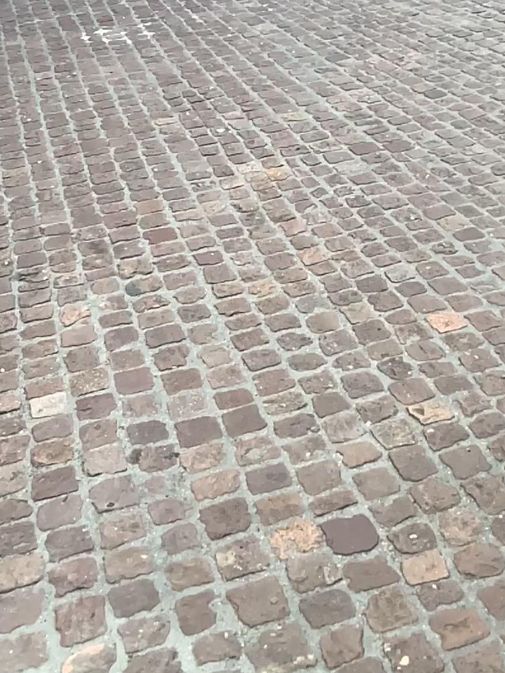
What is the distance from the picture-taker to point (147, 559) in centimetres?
216

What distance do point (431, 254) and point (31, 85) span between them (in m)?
2.53

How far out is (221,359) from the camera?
275cm

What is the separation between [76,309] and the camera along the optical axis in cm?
303

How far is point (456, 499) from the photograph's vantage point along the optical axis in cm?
220

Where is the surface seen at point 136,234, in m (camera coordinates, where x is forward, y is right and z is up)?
(3.41, -0.37, 0.33)

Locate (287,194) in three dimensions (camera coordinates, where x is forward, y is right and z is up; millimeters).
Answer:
(3576, 115, 480)

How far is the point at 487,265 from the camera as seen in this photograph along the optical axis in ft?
10.0

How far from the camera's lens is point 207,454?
2.42m

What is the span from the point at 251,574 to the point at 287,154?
212 cm

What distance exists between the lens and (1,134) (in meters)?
4.36

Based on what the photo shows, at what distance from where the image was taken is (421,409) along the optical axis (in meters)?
2.48

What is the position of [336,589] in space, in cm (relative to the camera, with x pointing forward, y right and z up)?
(203, 16, -47)

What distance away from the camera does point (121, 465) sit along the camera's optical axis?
242cm
